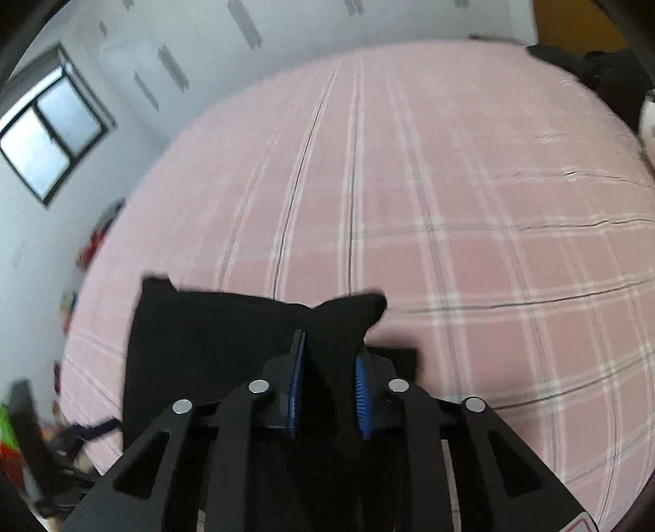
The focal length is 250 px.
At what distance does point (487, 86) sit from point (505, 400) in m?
0.64

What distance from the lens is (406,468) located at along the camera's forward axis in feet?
0.16

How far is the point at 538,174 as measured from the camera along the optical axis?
0.24 m

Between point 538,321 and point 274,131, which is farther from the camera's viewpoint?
point 274,131

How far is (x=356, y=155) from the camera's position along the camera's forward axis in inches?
14.13

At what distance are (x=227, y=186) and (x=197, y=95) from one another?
2.15m

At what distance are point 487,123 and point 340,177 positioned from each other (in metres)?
0.28

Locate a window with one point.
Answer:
(49,135)

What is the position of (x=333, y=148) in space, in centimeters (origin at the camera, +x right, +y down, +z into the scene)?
(0.7, -21.3, 38.9)

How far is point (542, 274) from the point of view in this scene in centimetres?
18.5

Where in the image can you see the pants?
(360, 307)

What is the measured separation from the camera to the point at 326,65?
81.7 cm

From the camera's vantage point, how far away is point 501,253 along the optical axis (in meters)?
0.21

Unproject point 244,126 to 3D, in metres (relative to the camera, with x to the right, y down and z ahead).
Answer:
(-0.255, -0.450, 0.638)

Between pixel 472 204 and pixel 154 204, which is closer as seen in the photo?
pixel 472 204

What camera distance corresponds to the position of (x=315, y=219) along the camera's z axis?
1.028 ft

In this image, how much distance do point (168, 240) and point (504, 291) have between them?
543 mm

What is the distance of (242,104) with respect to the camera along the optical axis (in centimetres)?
85.8

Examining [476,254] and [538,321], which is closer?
[538,321]
